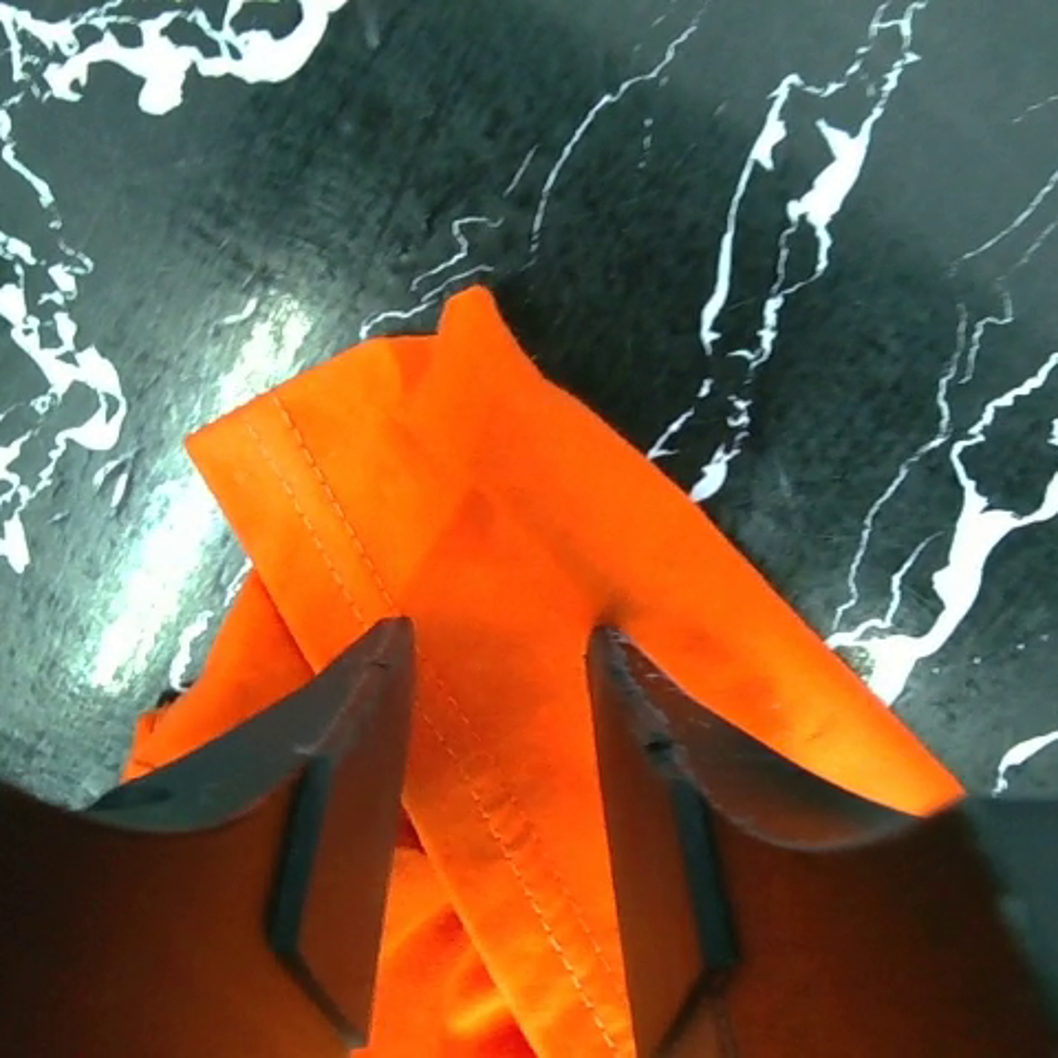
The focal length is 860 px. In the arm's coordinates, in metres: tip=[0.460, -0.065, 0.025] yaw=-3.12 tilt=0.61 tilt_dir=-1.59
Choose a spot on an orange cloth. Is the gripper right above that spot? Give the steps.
Orange cloth: at (422, 479)
Going straight down, the gripper lands at: (499, 648)
Gap right in the image ~ -0.012 m
Gap up in the image ~ 0.029 m
Image right, in the arm's axes = (cos(yaw), sin(yaw)) = (cos(-3.12), sin(-3.12)) = (-1.000, -0.022)
Image up, in the arm's axes = (-sin(yaw), cos(yaw)) = (0.022, -1.000)
Move = gap right * image right + gap up * image up = -0.012 * (-1.000, -0.022) + 0.029 * (0.022, -1.000) = (0.013, -0.029) m
Goal = tip + move = (0.460, -0.065) + (0.013, -0.029) = (0.473, -0.094) m
Distance to move = sqrt(0.013**2 + (-0.029)**2) = 0.032 m
Lined up (within 0.02 m)? 0.032 >= 0.02, so no
